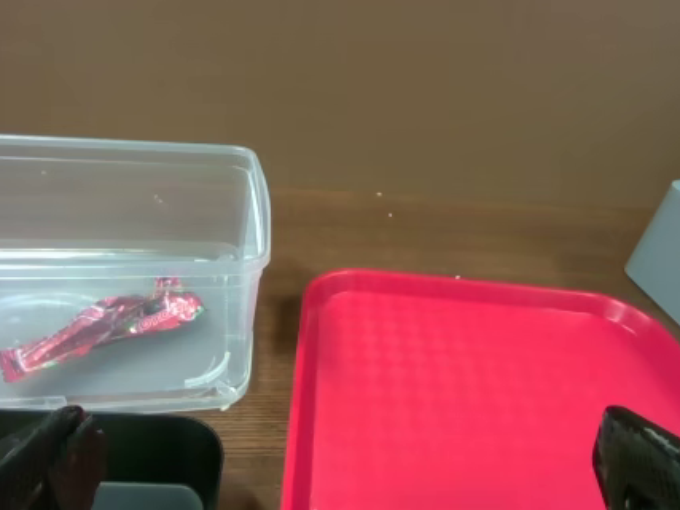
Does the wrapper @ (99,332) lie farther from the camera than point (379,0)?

Nope

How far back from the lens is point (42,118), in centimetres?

~55.8 centimetres

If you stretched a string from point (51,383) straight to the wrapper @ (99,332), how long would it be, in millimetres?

~39 millimetres

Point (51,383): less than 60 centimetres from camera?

Yep

